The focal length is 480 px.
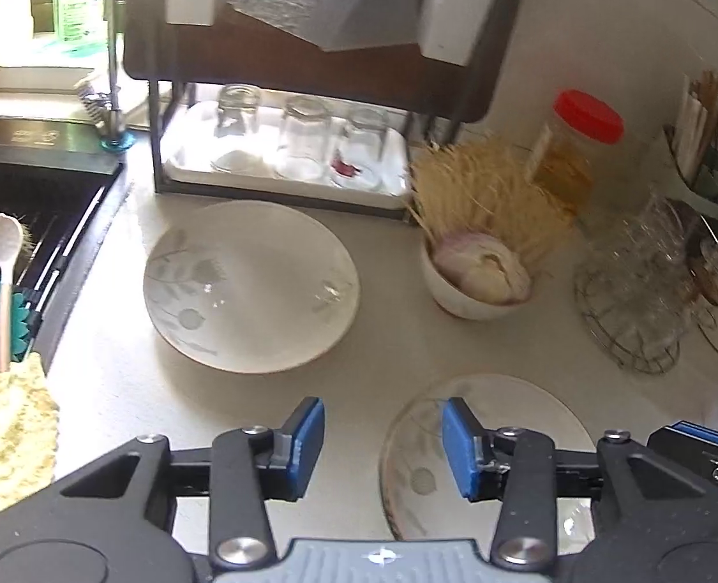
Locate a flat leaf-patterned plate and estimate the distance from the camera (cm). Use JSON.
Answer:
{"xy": [507, 414], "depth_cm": 37.8}

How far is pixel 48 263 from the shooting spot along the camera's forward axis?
1.559 feet

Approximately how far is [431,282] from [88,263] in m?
0.320

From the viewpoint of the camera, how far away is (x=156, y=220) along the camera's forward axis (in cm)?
44.9

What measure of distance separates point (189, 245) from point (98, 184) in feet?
0.575

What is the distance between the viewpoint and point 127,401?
33.2cm

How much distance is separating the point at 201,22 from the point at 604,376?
20.42 inches

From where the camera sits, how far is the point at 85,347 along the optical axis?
0.349 m

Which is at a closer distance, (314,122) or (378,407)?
(378,407)

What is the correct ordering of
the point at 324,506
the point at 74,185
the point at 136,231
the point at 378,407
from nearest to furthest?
1. the point at 324,506
2. the point at 378,407
3. the point at 136,231
4. the point at 74,185

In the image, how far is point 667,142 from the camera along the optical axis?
0.517 metres

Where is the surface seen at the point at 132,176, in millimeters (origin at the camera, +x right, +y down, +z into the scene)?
(-253, -128, 480)

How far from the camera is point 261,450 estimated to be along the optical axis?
0.326 feet

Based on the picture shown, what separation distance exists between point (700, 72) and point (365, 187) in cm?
48.6

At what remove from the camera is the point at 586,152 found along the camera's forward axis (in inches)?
19.91

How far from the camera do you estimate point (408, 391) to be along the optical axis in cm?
39.5

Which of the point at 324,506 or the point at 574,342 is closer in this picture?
the point at 324,506

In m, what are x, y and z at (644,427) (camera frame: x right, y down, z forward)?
(0.299, 0.144, 0.423)
